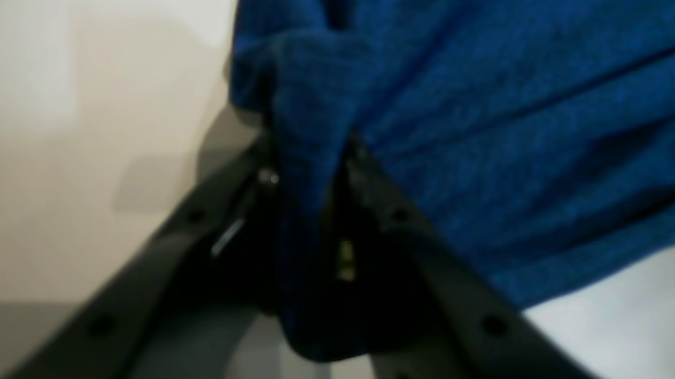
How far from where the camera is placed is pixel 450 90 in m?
0.127

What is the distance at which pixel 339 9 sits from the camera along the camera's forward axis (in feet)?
0.395

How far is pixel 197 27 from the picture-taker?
0.123 metres

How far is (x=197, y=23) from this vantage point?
12.3 centimetres

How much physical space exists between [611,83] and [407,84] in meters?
0.055

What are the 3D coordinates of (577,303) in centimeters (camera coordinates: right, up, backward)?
(6.8, -3.2, -14.3)

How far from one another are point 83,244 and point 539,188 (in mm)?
119

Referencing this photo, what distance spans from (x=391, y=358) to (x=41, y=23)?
4.51 inches

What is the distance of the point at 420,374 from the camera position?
7.5cm

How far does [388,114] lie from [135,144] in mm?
65

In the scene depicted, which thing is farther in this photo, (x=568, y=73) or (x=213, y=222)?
(x=568, y=73)

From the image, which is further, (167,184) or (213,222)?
(167,184)

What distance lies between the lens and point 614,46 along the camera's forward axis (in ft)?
0.430

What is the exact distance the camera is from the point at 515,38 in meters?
0.129

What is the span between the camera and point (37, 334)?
0.378 feet

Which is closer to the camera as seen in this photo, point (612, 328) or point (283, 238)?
point (283, 238)

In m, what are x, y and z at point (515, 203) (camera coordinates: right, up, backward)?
(0.046, -0.003, -0.130)

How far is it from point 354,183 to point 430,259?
0.99 inches

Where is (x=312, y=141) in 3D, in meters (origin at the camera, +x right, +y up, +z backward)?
(-0.006, 0.011, -0.104)

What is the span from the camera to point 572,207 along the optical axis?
0.131 metres

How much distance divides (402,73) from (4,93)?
0.101 m
